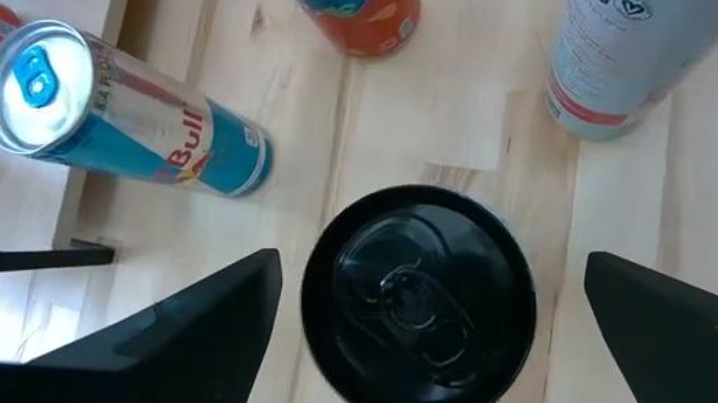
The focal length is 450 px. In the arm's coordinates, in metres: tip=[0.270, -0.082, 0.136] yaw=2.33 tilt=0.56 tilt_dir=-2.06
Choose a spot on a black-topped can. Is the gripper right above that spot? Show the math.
Black-topped can: pixel (419, 296)
Spot straight below the gripper: (435, 269)
Offset right in the image ≈ -0.003 m
Offset up in the image ≈ -0.006 m
Image right, in the arm's axes = (cos(yaw), sin(yaw)) = (cos(2.33), sin(2.33)) = (-0.688, 0.725)
Image up, in the arm's axes = (-sin(yaw), cos(yaw)) = (-0.725, -0.688)
Move = offset right × image right + offset up × image up = -0.003 × (-0.688, 0.725) + (-0.006) × (-0.725, -0.688) = (0.006, 0.002) m
New position = tip + move = (0.270, -0.082) + (0.006, 0.002) = (0.276, -0.080) m
Length of the move = √(0.006² + 0.002²) = 0.006 m
Lined up (within 0.02 m)? 0.006 < 0.02, so yes
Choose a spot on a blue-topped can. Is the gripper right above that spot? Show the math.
Blue-topped can: pixel (81, 110)
Spot straight below the gripper: (435, 269)
Offset right in the image ≈ -0.125 m
Offset up in the image ≈ 0.055 m
Image right, in the arm's axes = (cos(yaw), sin(yaw)) = (cos(2.33), sin(2.33)) = (-0.688, 0.725)
Image up, in the arm's axes = (-sin(yaw), cos(yaw)) = (-0.725, -0.688)
Move = offset right × image right + offset up × image up = -0.125 × (-0.688, 0.725) + 0.055 × (-0.725, -0.688) = (0.046, -0.128) m
New position = tip + move = (0.270, -0.082) + (0.046, -0.128) = (0.316, -0.210) m
Length of the move = √(0.046² + (-0.128)²) = 0.136 m
Lined up (within 0.02 m)? 0.136 ≥ 0.02, so no
